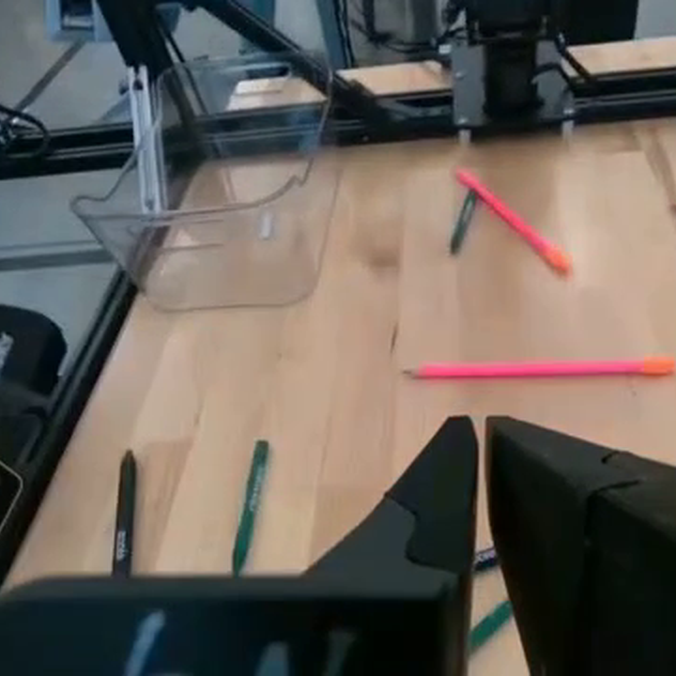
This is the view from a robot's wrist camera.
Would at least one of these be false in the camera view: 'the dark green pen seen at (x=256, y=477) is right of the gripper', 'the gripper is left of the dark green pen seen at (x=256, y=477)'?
yes
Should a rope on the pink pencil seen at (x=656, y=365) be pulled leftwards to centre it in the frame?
yes
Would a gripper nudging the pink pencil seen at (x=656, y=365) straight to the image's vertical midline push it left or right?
left
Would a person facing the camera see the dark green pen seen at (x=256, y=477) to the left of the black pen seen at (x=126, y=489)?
yes
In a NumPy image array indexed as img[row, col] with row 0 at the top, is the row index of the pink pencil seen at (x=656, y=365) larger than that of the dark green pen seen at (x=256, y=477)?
no
